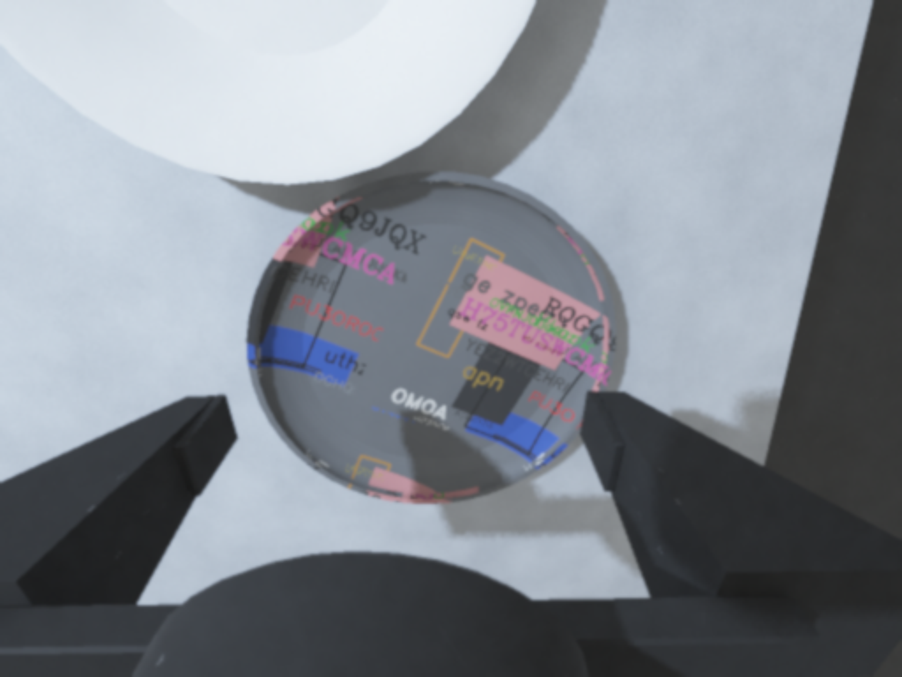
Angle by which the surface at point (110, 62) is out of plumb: 58°
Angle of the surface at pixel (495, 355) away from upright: 90°
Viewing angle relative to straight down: 25°
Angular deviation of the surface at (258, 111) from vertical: 58°
